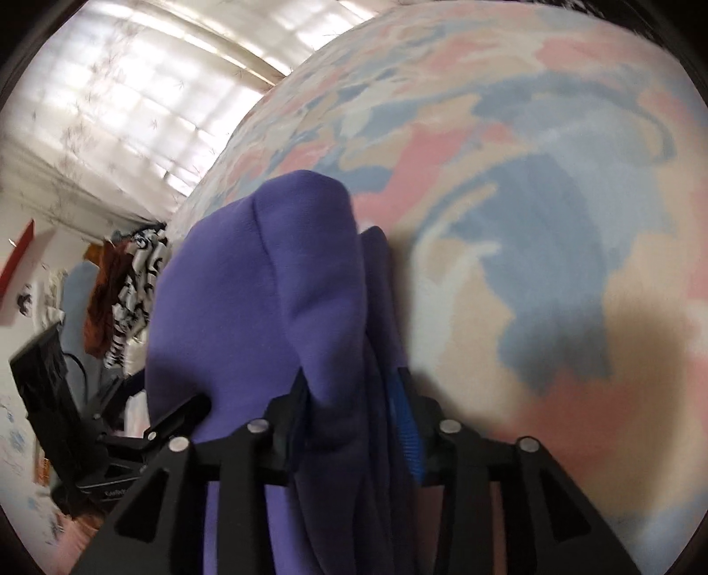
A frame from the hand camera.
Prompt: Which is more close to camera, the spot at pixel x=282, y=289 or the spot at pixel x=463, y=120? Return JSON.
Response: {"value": "spot at pixel x=282, y=289"}

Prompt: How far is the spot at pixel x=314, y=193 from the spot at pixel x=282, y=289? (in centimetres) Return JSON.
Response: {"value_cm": 4.4}

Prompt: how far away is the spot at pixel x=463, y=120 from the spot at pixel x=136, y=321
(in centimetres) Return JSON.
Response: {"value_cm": 56.3}

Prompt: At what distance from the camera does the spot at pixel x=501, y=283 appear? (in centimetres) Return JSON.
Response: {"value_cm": 10.4}

